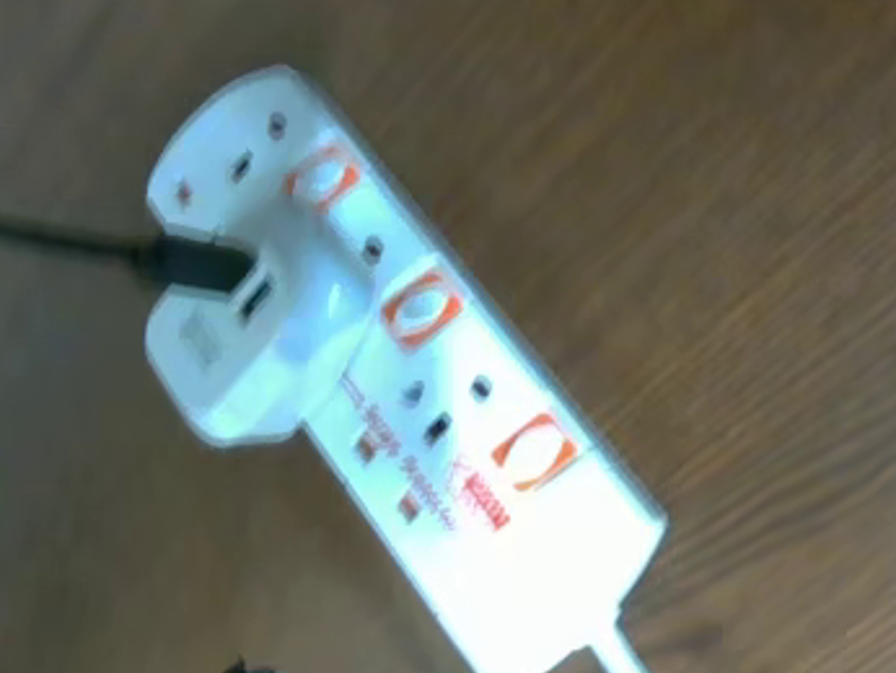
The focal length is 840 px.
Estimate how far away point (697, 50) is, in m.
0.24
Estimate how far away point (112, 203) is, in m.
0.33
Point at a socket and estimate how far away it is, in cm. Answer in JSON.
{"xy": [506, 506], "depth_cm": 23.6}
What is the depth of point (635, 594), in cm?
24.7
